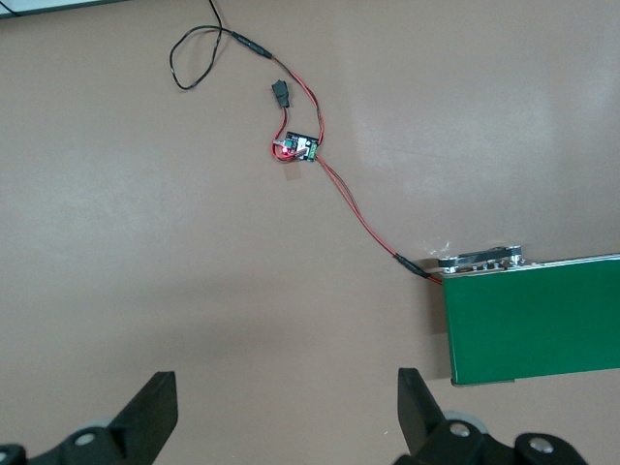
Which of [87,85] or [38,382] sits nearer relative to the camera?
[87,85]

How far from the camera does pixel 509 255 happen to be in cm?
52.6

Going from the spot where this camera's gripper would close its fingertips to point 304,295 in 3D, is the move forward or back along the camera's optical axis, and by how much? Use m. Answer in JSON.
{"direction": "forward", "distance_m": 0.420}

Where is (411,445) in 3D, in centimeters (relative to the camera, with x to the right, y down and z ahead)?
(3.4, 7.2, 12.9)

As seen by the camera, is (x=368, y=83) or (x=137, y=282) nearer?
(x=368, y=83)

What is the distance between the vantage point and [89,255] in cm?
59.6

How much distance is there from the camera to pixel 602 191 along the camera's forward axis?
55.2 cm

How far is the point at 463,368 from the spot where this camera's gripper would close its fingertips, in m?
0.426

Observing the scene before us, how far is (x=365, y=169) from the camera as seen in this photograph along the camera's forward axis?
56.7 cm

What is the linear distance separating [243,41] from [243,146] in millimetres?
156

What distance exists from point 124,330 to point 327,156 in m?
0.427

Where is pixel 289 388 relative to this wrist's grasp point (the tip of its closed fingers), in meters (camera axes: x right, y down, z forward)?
(-0.028, 0.180, 0.432)

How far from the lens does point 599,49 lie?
1.764ft

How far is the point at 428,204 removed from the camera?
0.566 m

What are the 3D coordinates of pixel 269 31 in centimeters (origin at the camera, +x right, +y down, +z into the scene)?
(-6.5, -30.7, 55.9)

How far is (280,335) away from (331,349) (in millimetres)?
83

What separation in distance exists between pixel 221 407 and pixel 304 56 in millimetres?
564

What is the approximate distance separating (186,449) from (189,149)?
486mm

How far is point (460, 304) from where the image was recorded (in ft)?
1.662

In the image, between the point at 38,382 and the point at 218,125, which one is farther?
the point at 38,382

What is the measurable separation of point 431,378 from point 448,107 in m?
0.415

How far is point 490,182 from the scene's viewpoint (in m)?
0.559

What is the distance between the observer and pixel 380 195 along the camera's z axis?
56.8 cm

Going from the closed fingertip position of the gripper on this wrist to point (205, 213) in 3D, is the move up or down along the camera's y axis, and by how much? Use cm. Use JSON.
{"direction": "up", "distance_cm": 9.8}

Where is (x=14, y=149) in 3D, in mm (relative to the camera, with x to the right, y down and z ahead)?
(-473, -138, 589)
